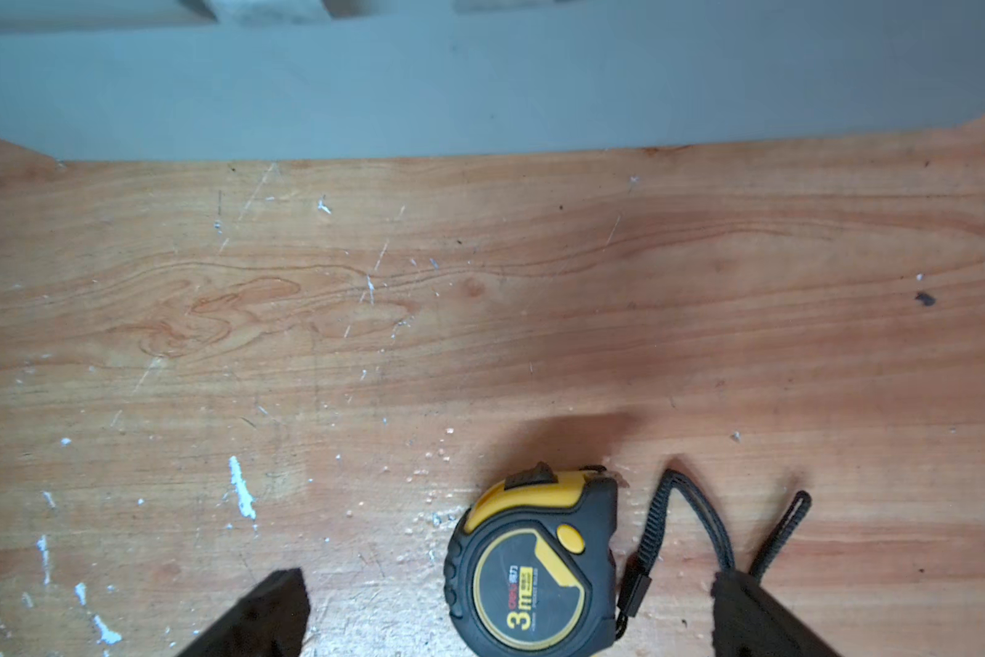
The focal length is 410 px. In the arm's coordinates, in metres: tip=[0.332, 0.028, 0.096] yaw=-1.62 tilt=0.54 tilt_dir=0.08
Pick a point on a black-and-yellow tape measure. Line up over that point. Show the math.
Black-and-yellow tape measure: pixel (535, 596)
Spot straight below the gripper: (528, 527)
Offset right in the picture ≈ 0.003 m
Offset up in the picture ≈ -0.022 m
Picture right, in the arm's axes = (cos(yaw), sin(yaw)) = (cos(-1.62), sin(-1.62)) = (-0.049, -0.999)
Picture up, in the arm's axes = (-sin(yaw), cos(yaw)) = (0.999, -0.049)
Move = offset right * picture right + offset up * picture up = 0.003 * (-0.049, -0.999) + (-0.022) * (0.999, -0.049) = (-0.022, -0.002) m
Goal = tip + move = (0.332, 0.028) + (-0.022, -0.002) = (0.310, 0.026) m
Distance to move = sqrt((-0.022)^2 + (-0.002)^2) = 0.022 m
Already lined up (within 0.02 m)? 0.022 >= 0.02, so no
